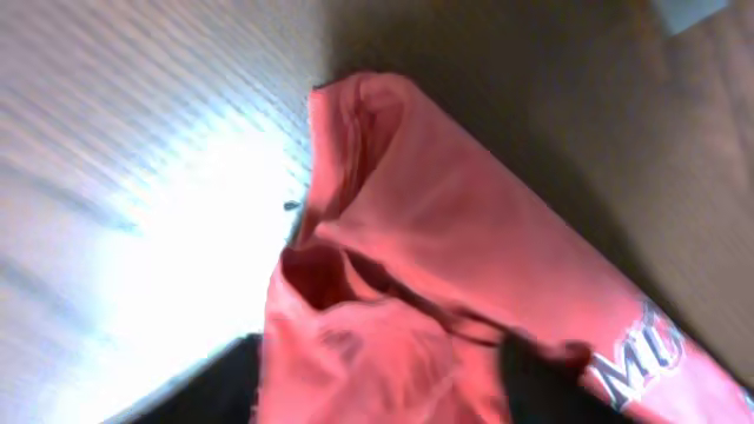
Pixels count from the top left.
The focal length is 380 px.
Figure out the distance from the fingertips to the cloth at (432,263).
Around 45 mm to the cloth.
